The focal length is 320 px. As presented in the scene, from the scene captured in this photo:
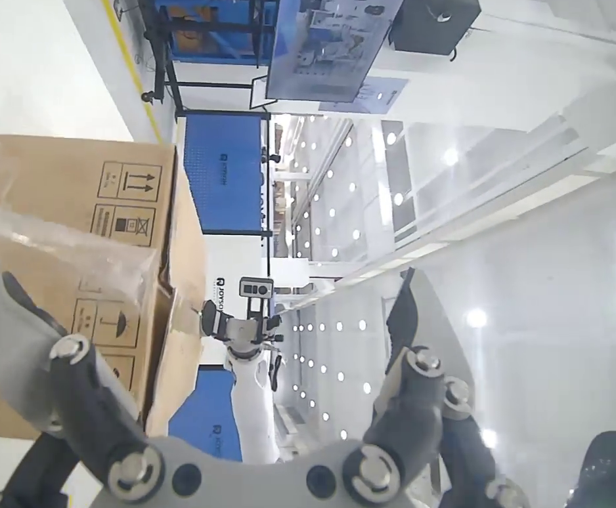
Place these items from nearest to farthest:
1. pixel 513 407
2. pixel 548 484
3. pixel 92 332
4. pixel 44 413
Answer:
pixel 44 413 < pixel 92 332 < pixel 548 484 < pixel 513 407

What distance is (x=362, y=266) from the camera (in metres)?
6.028

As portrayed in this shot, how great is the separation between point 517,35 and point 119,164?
169.43 inches

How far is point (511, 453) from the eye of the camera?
13.917 ft

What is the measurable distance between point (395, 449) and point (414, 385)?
1.6cm

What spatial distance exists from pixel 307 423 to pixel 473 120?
259.94 inches

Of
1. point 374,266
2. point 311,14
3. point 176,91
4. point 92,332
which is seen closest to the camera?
point 92,332

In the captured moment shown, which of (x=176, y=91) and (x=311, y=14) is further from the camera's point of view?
(x=176, y=91)

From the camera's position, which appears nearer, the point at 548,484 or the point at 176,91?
the point at 176,91

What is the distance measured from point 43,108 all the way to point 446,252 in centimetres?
571.5

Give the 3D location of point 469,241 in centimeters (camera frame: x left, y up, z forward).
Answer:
(-243.4, 19.3, 517.0)

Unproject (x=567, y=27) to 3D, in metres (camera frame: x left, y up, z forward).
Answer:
(-2.610, 2.267, 3.313)

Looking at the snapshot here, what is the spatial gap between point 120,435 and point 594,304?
5.072 metres

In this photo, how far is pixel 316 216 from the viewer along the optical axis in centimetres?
664.1

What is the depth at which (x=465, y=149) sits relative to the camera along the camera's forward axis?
15.633 ft

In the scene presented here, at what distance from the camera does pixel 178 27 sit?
7.493 ft

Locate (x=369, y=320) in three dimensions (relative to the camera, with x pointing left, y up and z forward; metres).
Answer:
(-1.184, -1.302, 6.375)

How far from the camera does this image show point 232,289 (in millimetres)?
3110

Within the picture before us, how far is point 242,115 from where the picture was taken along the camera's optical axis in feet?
11.909

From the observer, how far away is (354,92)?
113.14 inches

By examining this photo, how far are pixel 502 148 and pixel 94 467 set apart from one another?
17.383 ft

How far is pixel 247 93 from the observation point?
3.342m

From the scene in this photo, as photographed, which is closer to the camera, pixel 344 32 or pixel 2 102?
pixel 2 102
